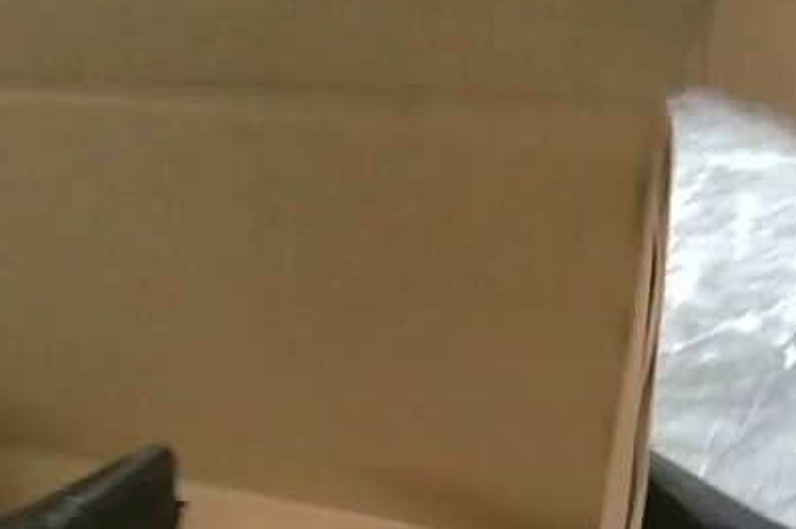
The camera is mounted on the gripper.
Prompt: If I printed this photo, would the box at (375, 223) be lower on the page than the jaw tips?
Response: No.

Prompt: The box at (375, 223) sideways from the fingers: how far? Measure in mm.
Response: Measured sideways from the fingers, the position of the box at (375, 223) is 4 millimetres left.

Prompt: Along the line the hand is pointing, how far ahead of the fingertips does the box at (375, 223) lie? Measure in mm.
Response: For the fingertips to be even with the box at (375, 223), the arm must advance 36 millimetres.

